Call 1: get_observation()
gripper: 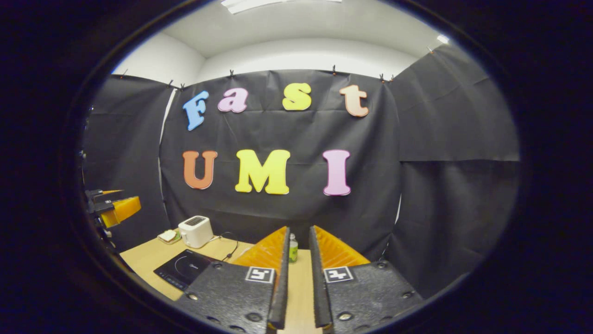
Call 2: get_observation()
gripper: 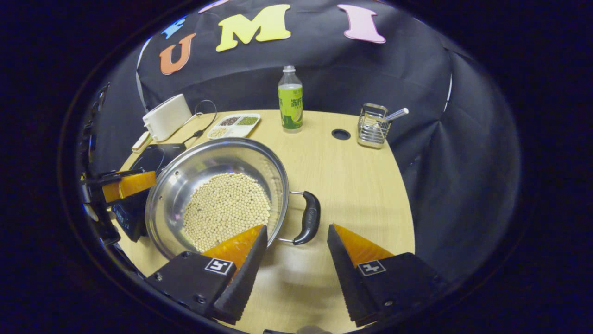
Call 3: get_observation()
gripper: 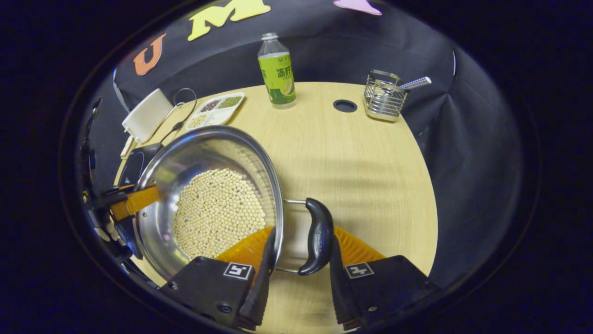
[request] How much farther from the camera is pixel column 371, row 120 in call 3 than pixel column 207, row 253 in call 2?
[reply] 20.2 cm.
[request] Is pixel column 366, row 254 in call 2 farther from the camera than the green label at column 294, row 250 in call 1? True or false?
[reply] False.
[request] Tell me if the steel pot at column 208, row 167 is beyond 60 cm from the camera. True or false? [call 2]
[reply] False.
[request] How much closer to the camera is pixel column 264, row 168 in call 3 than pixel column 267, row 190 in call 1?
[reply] 77.6 cm.
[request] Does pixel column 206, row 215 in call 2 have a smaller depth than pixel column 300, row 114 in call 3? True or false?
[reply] True.
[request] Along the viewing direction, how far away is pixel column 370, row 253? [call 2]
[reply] Around 8.2 cm.
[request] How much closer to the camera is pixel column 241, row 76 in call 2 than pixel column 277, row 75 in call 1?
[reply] 40.8 cm.
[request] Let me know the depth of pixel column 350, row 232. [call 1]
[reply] Around 87.1 cm.
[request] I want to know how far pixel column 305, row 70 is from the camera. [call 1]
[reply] Around 89.9 cm.
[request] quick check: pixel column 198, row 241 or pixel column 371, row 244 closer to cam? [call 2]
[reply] Pixel column 371, row 244.
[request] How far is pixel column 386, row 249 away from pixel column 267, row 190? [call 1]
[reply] Around 100.9 cm.
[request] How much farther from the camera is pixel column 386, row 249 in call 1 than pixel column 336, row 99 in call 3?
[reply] 49.8 cm.
